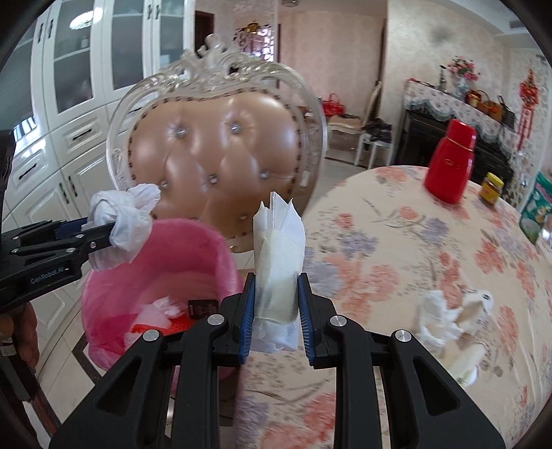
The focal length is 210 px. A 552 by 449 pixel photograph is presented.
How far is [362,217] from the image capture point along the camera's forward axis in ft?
1.303

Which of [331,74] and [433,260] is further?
[331,74]

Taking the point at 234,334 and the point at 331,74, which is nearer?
the point at 234,334

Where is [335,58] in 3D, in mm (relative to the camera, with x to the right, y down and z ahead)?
(1009, -2965, 2735)

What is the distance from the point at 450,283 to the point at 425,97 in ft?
7.266

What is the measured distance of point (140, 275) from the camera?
1.070 feet

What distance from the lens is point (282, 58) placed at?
3045mm

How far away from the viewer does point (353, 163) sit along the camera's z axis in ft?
8.219

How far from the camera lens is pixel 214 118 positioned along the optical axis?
40.2 cm

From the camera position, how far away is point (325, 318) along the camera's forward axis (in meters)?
0.079

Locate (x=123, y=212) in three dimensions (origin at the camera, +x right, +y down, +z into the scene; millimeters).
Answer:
(-137, -14, 154)

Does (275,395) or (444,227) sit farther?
(444,227)

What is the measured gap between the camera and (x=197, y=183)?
45.5 centimetres

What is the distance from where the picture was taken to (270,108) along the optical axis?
0.425 metres

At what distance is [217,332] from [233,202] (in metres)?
0.454

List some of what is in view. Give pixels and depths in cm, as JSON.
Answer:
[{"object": "worktop", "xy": [431, 249], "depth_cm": 33.1}, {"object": "pale upright wrapper", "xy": [278, 256], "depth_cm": 12.1}]

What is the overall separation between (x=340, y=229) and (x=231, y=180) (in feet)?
0.866

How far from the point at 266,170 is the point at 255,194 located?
0.063 meters
